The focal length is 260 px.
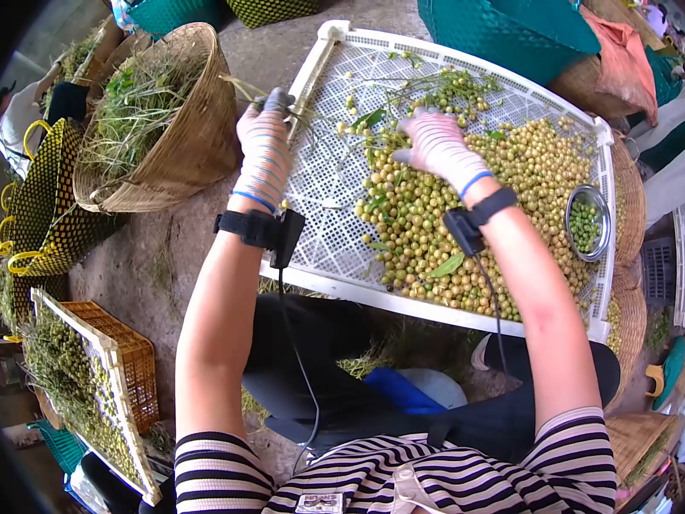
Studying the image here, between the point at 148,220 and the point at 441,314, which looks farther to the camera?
the point at 148,220

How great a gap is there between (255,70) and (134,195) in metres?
0.760

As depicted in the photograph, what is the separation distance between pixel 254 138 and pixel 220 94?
43.5 cm

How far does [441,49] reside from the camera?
0.457 m

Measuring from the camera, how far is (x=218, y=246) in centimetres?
24.4

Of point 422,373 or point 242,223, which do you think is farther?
point 422,373

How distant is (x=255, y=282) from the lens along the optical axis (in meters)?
0.275

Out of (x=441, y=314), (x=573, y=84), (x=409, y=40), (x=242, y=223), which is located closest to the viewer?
(x=242, y=223)

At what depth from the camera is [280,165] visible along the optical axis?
27.3 centimetres

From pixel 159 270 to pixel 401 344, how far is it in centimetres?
86.9

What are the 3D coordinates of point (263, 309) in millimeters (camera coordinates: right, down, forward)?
(-91, 59, 288)

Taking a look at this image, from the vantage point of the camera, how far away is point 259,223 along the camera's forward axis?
0.253m

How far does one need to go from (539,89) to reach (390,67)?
15.56 inches

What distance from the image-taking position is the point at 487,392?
0.697m

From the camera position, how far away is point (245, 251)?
0.256 meters

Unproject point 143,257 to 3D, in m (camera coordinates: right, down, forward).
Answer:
(-0.793, 0.008, 0.829)

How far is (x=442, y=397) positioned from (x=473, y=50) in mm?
906

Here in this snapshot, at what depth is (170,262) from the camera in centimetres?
82.7

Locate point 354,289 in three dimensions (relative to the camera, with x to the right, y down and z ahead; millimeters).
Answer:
(19, 51, 415)

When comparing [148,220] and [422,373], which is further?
[148,220]

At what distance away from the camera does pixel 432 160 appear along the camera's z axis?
0.316 metres

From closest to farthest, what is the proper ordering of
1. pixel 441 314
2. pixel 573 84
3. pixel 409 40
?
pixel 441 314
pixel 409 40
pixel 573 84

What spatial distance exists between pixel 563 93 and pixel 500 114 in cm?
66.7
